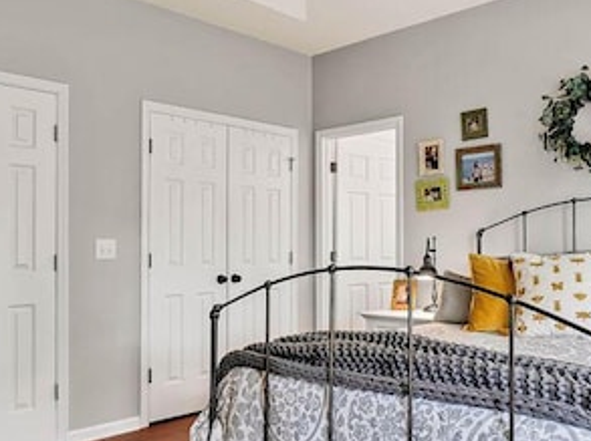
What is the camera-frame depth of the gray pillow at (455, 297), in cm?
327.0
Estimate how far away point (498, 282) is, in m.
3.080
